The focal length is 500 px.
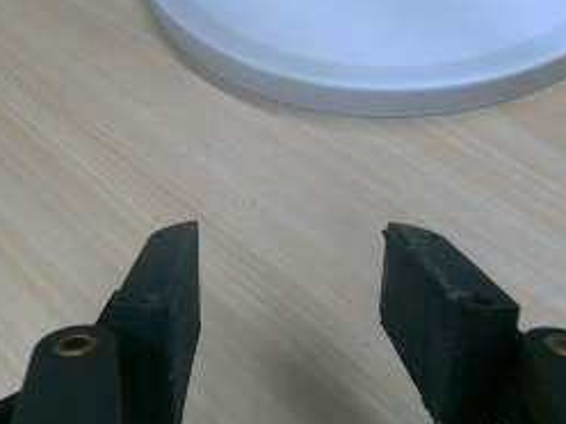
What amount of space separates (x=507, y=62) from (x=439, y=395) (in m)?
0.123

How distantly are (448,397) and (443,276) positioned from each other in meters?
0.018

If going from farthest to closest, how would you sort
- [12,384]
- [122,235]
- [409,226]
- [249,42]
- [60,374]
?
[249,42] > [122,235] > [12,384] > [409,226] > [60,374]

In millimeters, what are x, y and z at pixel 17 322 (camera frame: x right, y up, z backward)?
(-79, -33, -141)

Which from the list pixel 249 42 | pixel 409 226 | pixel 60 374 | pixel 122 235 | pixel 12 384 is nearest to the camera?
pixel 60 374

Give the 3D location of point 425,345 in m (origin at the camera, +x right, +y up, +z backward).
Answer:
(0.023, -0.022, -0.082)

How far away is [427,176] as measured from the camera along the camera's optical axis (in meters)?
0.158

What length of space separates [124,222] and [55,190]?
0.029 metres

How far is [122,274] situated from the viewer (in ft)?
0.483

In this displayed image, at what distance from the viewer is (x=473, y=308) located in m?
0.070

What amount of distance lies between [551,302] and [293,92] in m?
0.100

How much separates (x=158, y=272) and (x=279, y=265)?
7.0 cm

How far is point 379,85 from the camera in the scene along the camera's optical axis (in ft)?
0.530

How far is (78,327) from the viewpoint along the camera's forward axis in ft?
0.225

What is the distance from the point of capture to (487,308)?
0.070 metres

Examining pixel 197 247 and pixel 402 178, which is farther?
pixel 402 178

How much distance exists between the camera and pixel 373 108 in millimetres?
167

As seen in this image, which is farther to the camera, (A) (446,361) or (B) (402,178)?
(B) (402,178)

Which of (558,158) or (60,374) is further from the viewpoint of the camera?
(558,158)

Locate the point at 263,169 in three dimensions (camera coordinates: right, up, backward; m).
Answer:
(-0.007, 0.014, -0.163)

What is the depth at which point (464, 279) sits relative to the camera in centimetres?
7.8

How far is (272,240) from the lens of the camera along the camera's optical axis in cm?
15.0

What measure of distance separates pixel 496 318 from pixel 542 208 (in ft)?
0.308
